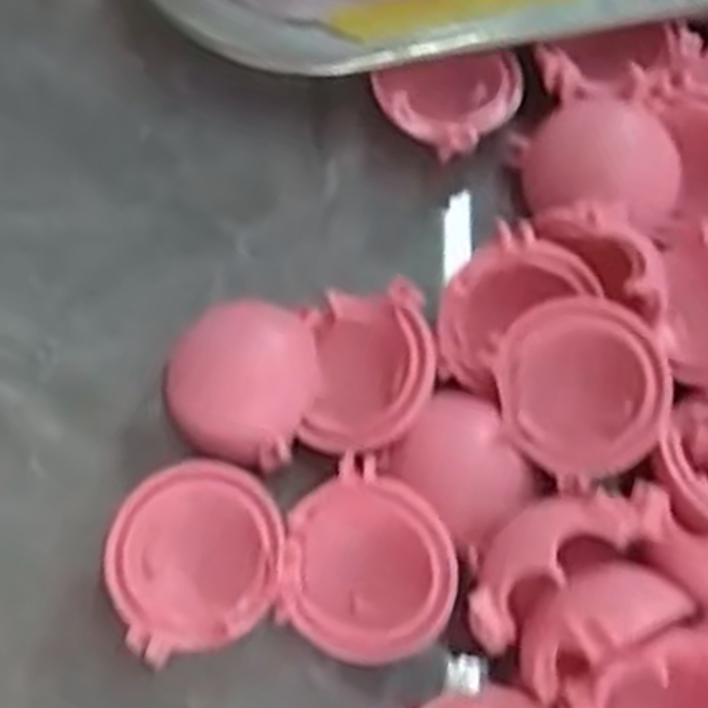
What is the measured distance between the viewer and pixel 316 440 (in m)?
0.209

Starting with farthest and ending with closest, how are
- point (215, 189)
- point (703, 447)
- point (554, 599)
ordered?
point (215, 189) → point (703, 447) → point (554, 599)

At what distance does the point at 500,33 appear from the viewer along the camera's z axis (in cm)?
23.0

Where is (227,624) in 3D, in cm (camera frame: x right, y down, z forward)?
(-2.1, 4.3, 19.6)

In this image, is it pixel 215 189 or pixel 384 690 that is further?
pixel 215 189

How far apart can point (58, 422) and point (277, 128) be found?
0.075 metres

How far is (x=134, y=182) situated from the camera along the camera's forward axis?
234 millimetres

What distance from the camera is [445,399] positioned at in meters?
0.217

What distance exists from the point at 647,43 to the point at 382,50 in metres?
0.054

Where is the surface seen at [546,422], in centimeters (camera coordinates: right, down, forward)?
(3.3, 1.1, 21.0)

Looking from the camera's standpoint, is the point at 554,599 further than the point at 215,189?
No

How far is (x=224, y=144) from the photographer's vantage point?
238 millimetres

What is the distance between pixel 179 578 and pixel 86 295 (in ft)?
0.190

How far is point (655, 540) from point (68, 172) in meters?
0.130

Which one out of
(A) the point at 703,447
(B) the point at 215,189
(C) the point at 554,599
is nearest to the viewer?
(C) the point at 554,599

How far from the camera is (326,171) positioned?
0.238 m

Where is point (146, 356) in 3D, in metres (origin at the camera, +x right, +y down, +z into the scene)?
(-0.039, 0.000, 0.221)

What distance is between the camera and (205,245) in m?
0.231

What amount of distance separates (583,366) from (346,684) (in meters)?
0.068

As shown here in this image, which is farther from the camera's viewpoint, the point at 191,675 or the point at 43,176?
the point at 43,176

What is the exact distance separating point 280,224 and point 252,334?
2.9cm

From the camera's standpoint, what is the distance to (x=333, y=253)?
231 millimetres

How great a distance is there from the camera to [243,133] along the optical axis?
240 mm
